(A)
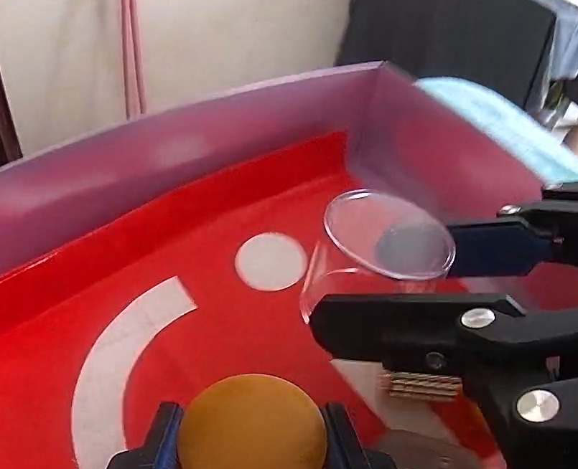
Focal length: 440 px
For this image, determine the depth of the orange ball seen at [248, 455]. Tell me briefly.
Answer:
Depth: 3.7 in.
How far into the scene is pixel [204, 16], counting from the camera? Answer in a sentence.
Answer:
I'd say 43.3 in.
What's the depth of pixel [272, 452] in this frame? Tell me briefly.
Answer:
Roughly 3.7 in.
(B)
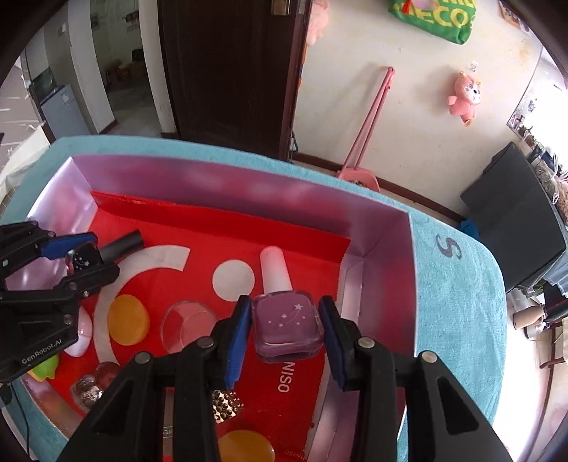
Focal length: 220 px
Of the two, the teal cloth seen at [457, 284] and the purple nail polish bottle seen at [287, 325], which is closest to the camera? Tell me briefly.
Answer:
Looks like the purple nail polish bottle.
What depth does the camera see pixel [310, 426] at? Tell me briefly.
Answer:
Maybe 4.3 in.
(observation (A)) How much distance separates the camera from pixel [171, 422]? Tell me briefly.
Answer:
Roughly 3.9 in.
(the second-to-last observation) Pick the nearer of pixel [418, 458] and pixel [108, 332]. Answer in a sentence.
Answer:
Pixel [418, 458] is nearer the lens.
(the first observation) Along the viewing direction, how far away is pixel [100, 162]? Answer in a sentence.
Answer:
It's 6.5 in away.
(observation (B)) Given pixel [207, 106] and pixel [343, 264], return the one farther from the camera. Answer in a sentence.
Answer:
That's pixel [207, 106].
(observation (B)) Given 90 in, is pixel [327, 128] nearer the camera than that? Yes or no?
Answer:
yes
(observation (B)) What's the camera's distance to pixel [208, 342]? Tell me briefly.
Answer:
About 3.0 in.
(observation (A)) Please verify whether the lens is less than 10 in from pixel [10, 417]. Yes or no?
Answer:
yes
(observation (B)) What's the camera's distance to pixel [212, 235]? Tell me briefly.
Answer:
Approximately 6.5 in.
